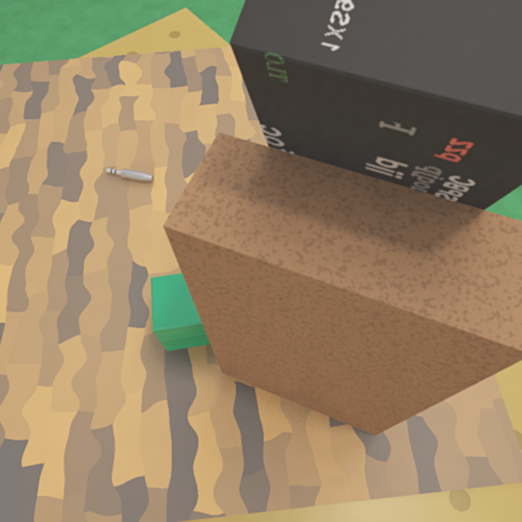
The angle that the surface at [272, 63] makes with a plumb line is 22°.
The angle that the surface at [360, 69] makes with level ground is 23°.
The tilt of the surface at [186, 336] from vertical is 0°.
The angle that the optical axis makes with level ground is 62°.
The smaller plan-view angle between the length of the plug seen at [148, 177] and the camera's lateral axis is 13°.
